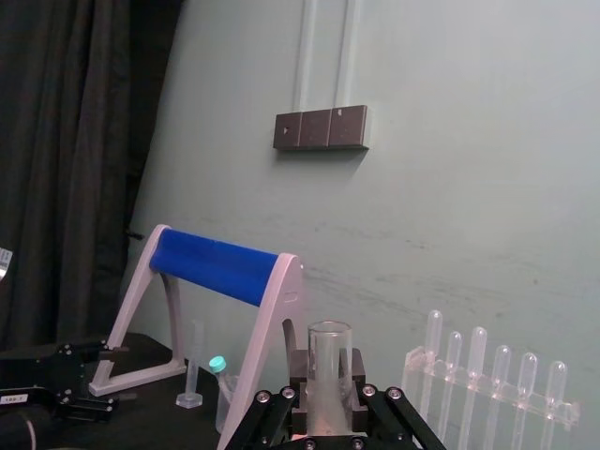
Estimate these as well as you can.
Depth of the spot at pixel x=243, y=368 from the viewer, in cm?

43.4

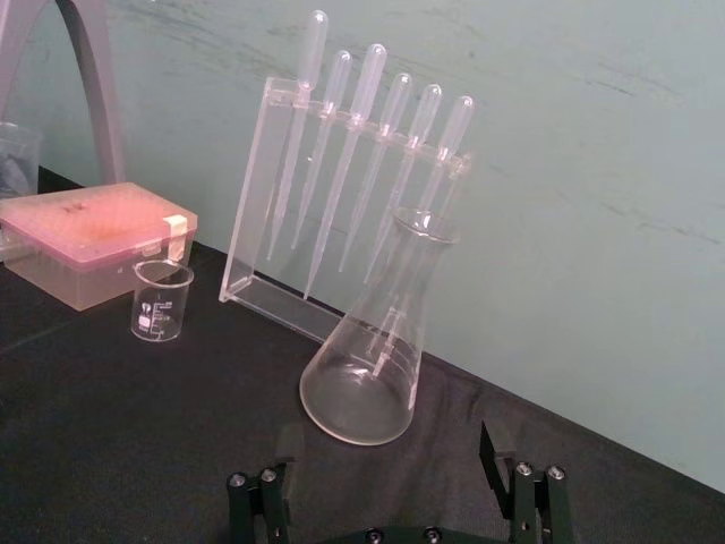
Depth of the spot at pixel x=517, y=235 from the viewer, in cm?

60.5

